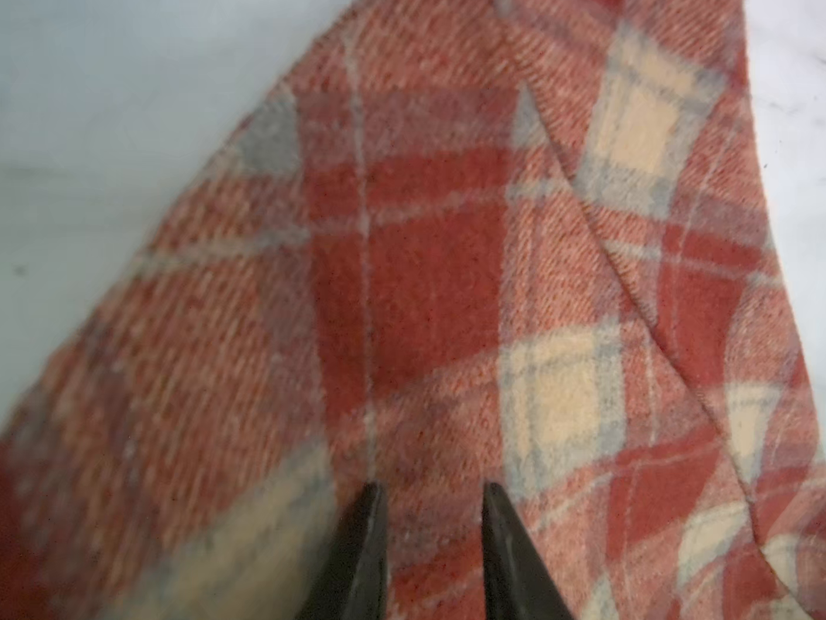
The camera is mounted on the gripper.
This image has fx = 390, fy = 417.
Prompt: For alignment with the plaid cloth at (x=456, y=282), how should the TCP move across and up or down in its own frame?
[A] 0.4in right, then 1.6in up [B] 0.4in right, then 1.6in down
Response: [A]

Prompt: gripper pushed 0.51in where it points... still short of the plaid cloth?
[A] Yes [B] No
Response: [A]

